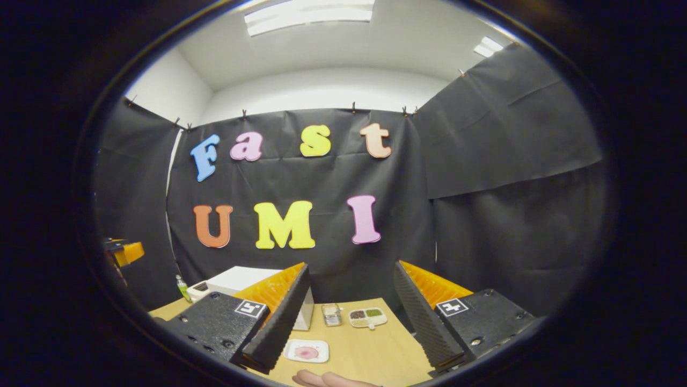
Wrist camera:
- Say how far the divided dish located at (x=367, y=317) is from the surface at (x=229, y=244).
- The distance is about 88.2 cm.
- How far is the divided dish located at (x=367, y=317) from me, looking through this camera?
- I'd say 60.5 cm.
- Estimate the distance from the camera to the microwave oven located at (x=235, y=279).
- I'd say 57.5 cm.
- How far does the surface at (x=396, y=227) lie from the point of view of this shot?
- It's roughly 97.2 cm from the lens.
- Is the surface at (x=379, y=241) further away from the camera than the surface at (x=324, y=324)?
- yes
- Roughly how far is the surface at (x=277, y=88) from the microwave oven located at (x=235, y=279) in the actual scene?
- My estimate is 186.6 cm.
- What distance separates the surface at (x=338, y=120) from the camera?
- The surface at (x=338, y=120) sits about 106.3 cm away.
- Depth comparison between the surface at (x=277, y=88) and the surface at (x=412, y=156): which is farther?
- The surface at (x=277, y=88) is further.
